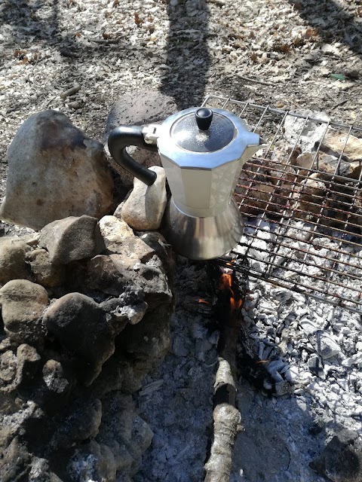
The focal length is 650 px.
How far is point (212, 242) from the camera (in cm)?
84.1
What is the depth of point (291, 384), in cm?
88.6
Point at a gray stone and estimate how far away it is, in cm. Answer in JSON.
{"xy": [139, 116], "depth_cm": 107.0}
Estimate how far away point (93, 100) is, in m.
1.378
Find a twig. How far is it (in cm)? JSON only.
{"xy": [255, 80], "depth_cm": 138.5}
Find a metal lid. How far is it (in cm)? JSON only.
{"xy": [203, 131], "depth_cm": 74.2}
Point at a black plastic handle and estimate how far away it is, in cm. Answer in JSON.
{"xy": [124, 157], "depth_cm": 81.6}
